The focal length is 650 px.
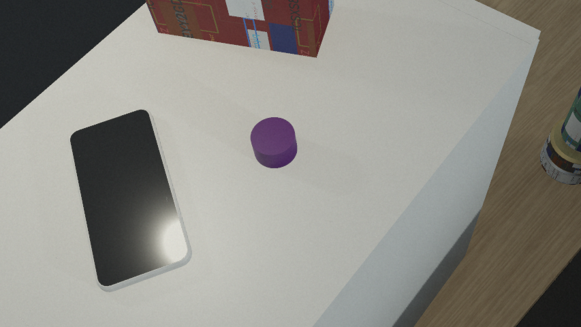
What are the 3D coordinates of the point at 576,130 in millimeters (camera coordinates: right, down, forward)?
(397, -46, 898)

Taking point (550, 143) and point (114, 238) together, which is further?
point (550, 143)

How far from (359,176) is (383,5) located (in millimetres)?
176

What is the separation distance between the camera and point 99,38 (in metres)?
2.17

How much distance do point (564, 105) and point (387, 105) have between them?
2.135 ft

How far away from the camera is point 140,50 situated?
1.897 feet

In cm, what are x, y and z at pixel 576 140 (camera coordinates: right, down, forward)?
(40.3, -3.2, 91.2)

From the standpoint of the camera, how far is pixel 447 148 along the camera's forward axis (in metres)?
0.50

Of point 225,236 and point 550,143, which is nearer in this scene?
point 225,236

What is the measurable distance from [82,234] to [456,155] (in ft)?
0.97

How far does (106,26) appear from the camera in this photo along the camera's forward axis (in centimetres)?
219.1

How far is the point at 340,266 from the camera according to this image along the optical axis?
45.6 cm

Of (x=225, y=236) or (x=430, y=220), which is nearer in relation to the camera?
(x=225, y=236)

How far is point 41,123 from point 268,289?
0.817 ft

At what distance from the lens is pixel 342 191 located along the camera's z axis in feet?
1.59

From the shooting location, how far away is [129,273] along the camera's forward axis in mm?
461

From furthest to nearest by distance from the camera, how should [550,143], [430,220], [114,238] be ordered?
[550,143], [430,220], [114,238]

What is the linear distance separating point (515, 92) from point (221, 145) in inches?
10.64

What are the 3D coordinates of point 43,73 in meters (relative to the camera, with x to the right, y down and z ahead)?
(-0.808, -0.295, 2.113)

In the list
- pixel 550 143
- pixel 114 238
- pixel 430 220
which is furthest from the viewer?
pixel 550 143

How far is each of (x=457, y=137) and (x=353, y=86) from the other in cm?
9.4

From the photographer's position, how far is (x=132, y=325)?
44.9 cm

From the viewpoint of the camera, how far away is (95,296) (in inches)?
18.25
